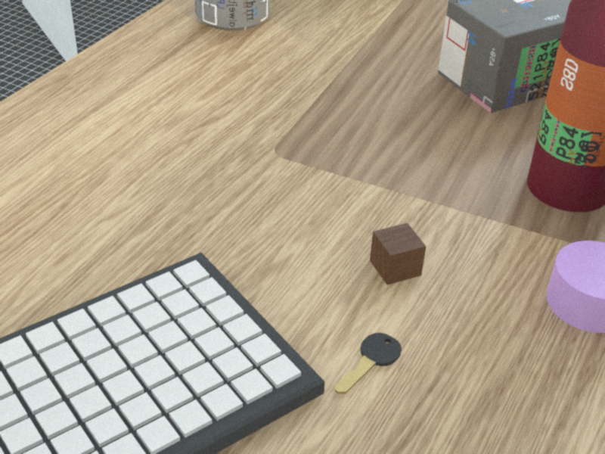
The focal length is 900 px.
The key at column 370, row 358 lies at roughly 517 mm from the camera.
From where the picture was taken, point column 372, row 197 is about 640 mm away.
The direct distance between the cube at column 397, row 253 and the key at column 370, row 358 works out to 73 mm.
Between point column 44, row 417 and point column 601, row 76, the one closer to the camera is point column 44, row 417.
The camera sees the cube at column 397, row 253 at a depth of 555 mm.
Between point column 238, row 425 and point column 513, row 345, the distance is 176 mm.
